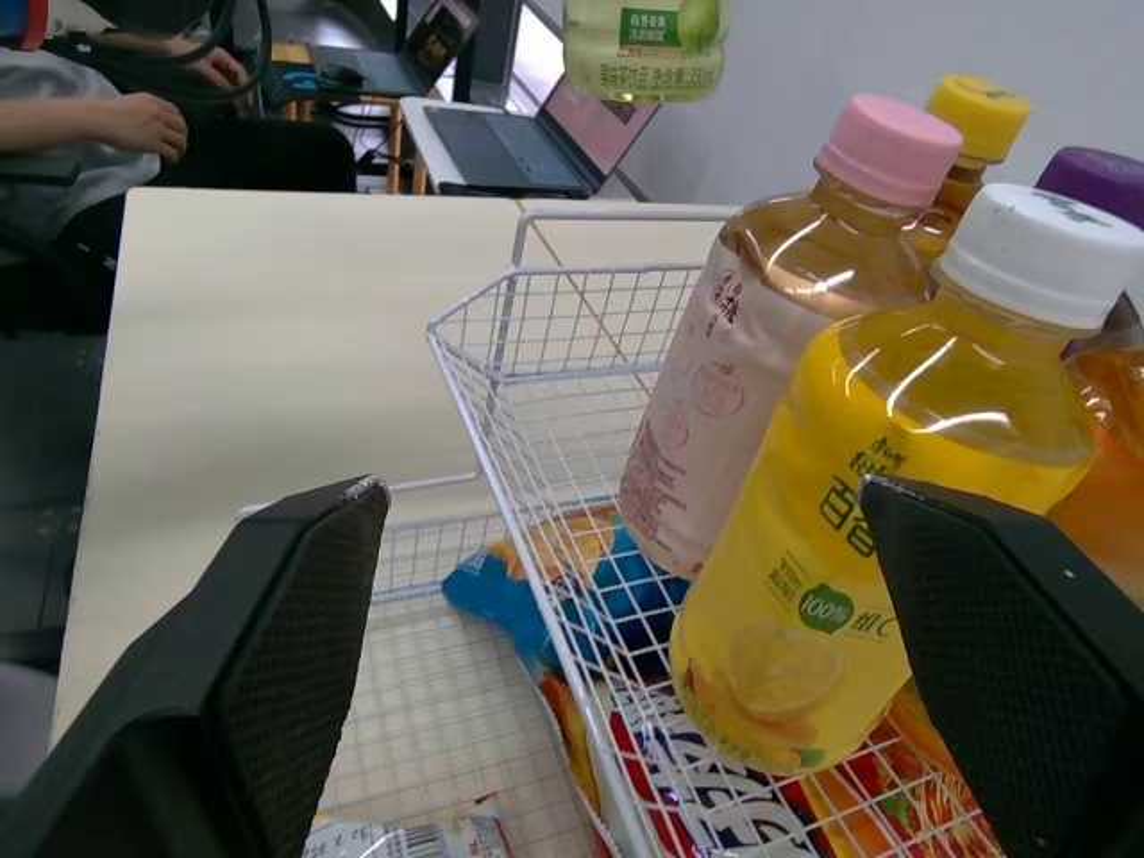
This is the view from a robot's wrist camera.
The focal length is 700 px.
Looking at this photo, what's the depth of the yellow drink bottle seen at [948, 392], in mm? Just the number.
140
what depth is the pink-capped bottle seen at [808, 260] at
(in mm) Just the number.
192
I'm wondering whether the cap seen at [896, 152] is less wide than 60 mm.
Yes
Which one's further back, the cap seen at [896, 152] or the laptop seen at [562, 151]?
laptop
